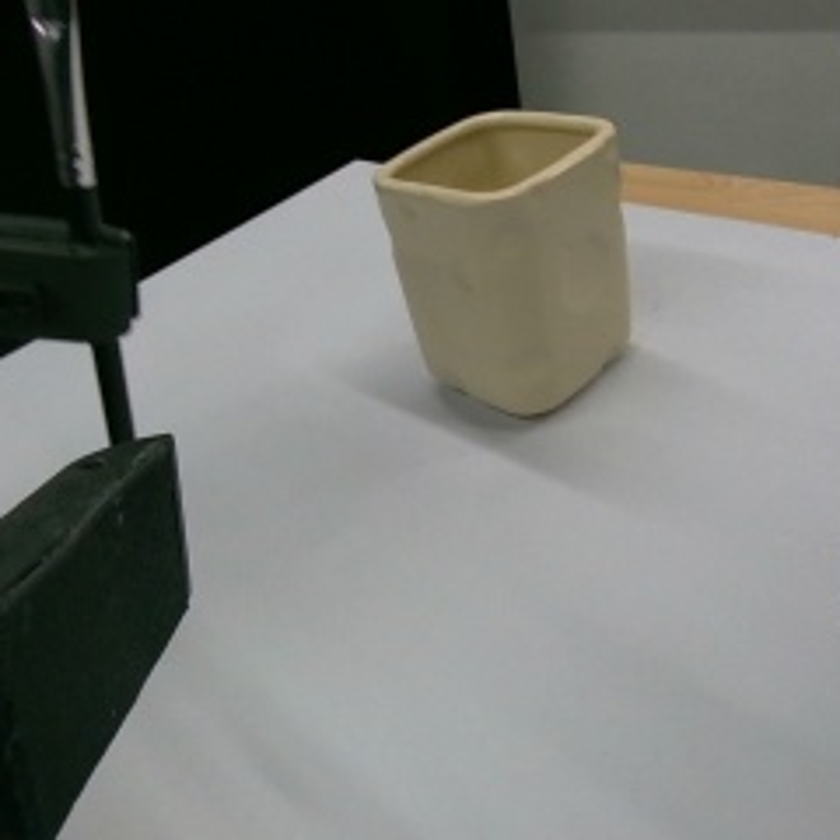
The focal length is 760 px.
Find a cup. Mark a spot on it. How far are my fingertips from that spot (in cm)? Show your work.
Where the fingertips would meet: at (506, 478), depth ≈ 11.2 cm
Cup: at (495, 197), depth ≈ 26.9 cm
Ahead = object depth - fingertip depth = 26.9 - 11.2 = 15.7 cm
Right of the fingertips ≈ 0.9 cm
Down from the fingertips ≈ -8.8 cm
Distance = √(ahead² + right² + down²) = √(15.7² + 0.9² + (-8.8)²) = 18.0 cm
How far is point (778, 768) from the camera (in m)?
0.203
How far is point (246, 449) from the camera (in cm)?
36.6
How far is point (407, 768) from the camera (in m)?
0.225
